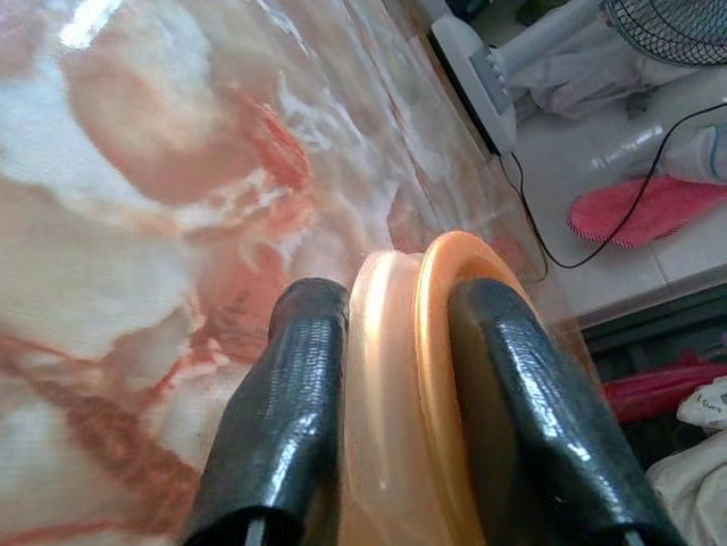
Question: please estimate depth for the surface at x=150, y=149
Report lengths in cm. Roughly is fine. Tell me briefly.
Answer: The distance between the lens and the surface at x=150, y=149 is 14 centimetres.

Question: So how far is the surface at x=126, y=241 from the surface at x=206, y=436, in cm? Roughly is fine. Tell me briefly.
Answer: From the surface at x=126, y=241 to the surface at x=206, y=436 it is 5 centimetres.

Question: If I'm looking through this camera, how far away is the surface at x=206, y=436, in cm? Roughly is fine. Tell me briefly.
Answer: The surface at x=206, y=436 appears at a camera distance of 11 centimetres.

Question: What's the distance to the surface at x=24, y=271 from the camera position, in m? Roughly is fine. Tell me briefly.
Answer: The distance between the lens and the surface at x=24, y=271 is 0.09 metres.

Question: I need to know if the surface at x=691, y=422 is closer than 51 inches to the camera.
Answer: Yes

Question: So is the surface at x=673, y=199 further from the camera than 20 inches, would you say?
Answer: Yes

